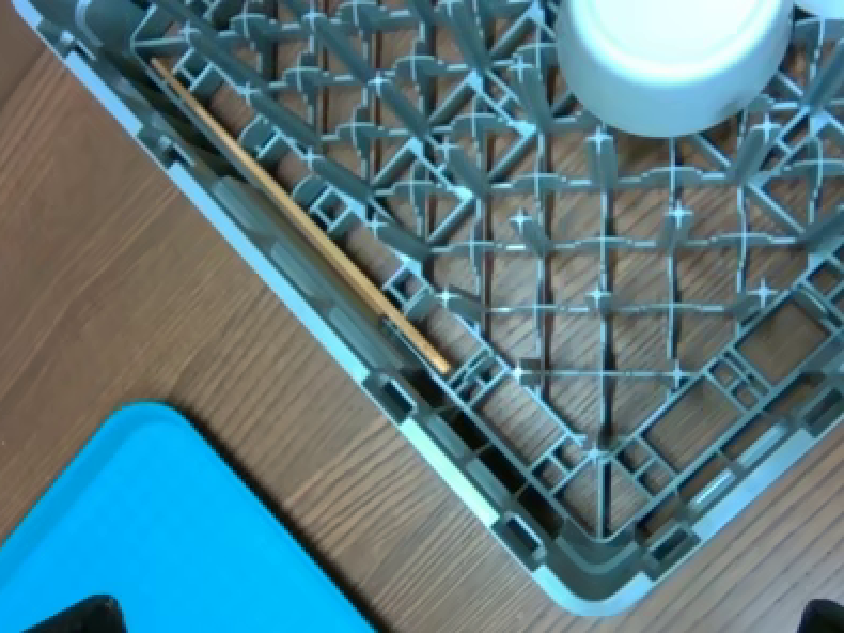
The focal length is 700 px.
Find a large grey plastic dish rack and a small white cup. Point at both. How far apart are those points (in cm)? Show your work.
Large grey plastic dish rack: at (599, 548), depth ≈ 38.9 cm
Small white cup: at (665, 60), depth ≈ 31.5 cm
Offset in the image plane ≈ 24.0 cm
Depth offset = 38.9 - 31.5 = 7.4 cm
Distance = √(offset in the image plane² + depth offset²) = √(24.0² + 7.4²) = 25.1 cm
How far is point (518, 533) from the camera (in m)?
0.37
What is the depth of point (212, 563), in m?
0.48
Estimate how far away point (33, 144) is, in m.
0.52
